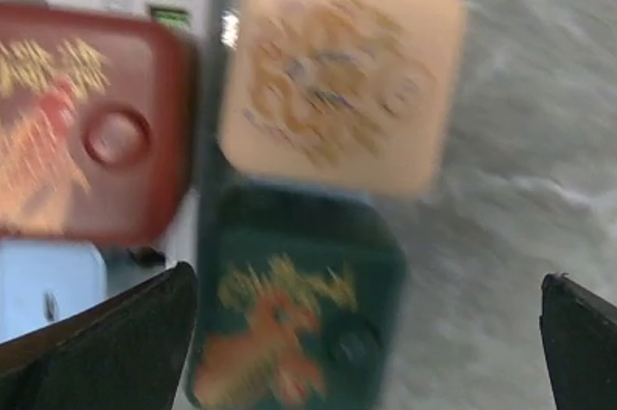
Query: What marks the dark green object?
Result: It has a gold and orange decorative design on it.
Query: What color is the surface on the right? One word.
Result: Grey
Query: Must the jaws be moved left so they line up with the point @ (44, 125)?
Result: Yep.
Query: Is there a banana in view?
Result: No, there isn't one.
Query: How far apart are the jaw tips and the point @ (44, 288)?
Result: It measures 8.9 cm.
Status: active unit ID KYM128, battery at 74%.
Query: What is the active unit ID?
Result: The active unit ID is KYM128.
